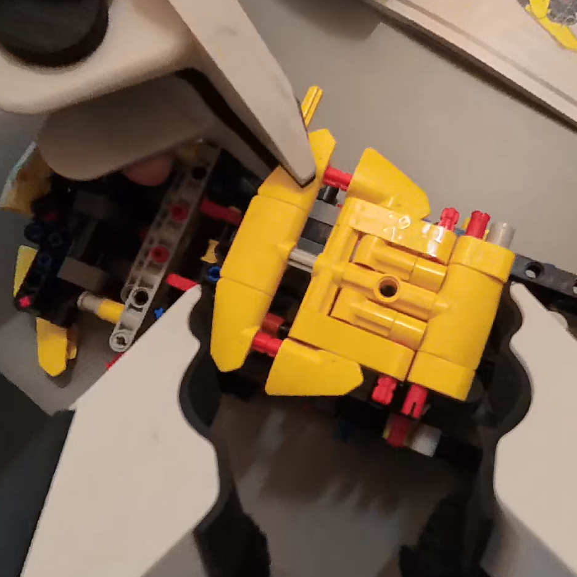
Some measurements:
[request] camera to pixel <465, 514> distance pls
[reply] 16 centimeters, roughly.
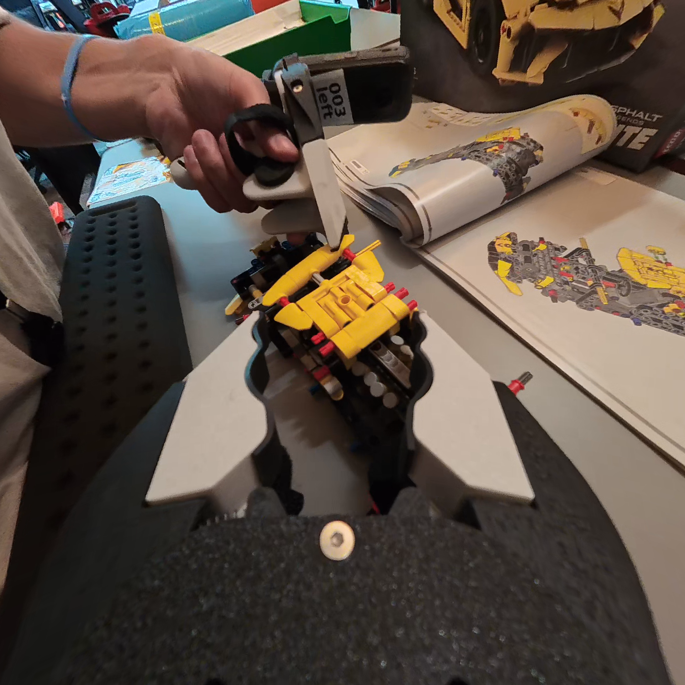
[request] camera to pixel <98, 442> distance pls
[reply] 18 centimeters, roughly.
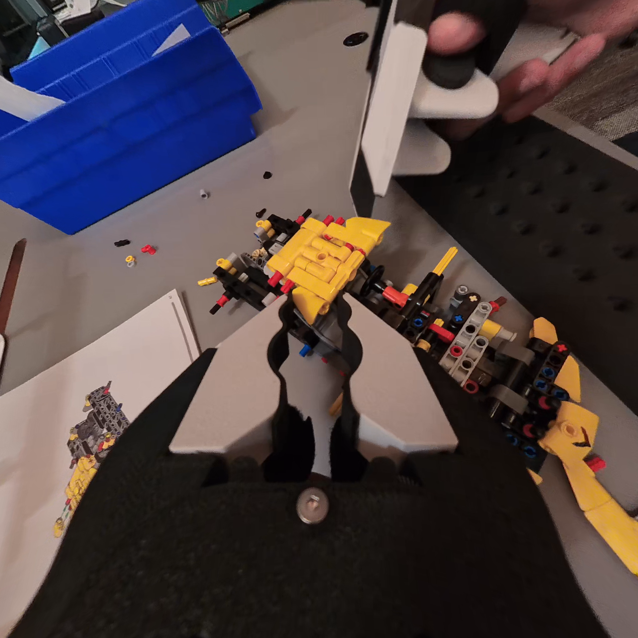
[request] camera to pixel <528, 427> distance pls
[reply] 12 centimeters, roughly.
